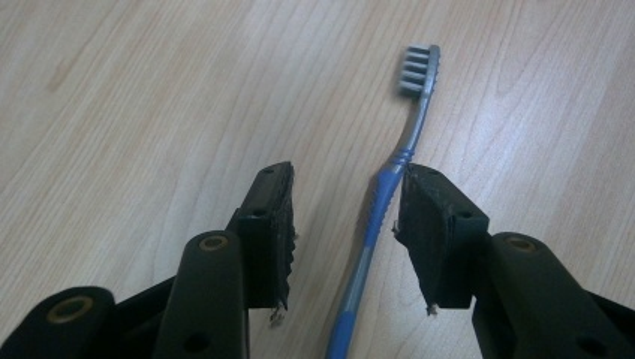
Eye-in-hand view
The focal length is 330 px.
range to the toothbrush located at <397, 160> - 157 mm.
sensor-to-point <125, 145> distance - 175 mm.
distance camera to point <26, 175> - 176 mm.
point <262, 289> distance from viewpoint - 80 mm.
